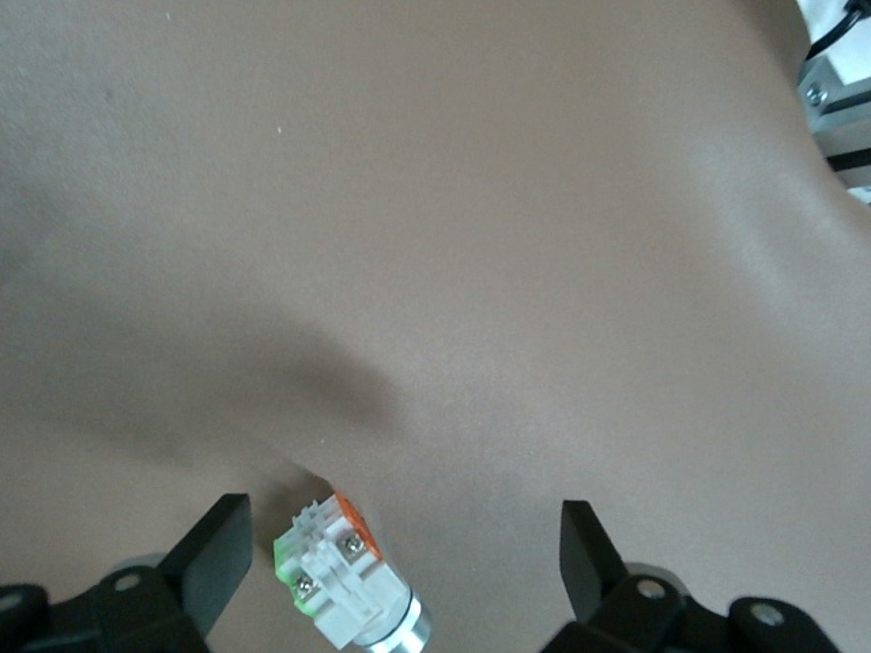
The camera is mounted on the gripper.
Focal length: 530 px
Looking through the camera, the green button at <343, 587> is about 0.166 m away.
Relative to the jaws, the side-to-side position of the green button at <343, 587> is 0.020 m left.
